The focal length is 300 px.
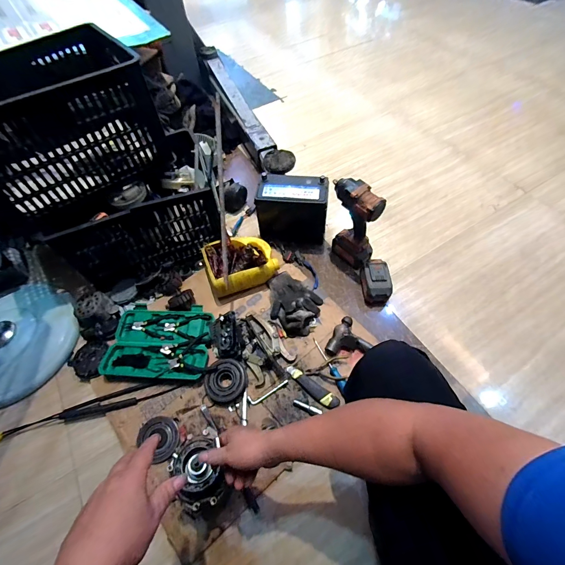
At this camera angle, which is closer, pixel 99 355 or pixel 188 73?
pixel 99 355

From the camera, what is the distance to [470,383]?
0.83 m

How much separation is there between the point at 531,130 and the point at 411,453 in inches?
66.81

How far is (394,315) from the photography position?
937 mm

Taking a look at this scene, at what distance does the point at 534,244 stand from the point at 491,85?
3.490ft

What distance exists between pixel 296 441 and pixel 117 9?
1.63 m

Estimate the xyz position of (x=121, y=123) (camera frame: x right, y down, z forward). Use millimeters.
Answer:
(-431, -425, 806)

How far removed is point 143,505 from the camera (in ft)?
0.98

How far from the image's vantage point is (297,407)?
789mm

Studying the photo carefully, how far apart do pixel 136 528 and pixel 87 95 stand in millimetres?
879

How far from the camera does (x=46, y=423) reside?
31.72 inches

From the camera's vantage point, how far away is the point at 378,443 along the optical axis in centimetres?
35.3

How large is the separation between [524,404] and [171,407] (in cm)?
94.9

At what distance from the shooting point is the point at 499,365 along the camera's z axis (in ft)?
2.83

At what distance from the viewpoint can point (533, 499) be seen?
0.665 feet

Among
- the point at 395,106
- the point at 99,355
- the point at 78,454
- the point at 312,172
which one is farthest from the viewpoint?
the point at 395,106

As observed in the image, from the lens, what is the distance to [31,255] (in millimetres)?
1182

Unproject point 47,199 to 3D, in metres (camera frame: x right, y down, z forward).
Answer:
(-0.636, -0.226, 0.815)

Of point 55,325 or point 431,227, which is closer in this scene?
point 55,325

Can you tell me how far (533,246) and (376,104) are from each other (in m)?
1.02

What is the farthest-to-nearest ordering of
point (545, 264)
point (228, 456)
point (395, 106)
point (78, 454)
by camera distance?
point (395, 106) → point (545, 264) → point (78, 454) → point (228, 456)

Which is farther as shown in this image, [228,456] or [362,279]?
[362,279]

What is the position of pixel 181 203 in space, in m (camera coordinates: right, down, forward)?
(-0.305, -0.239, 0.908)
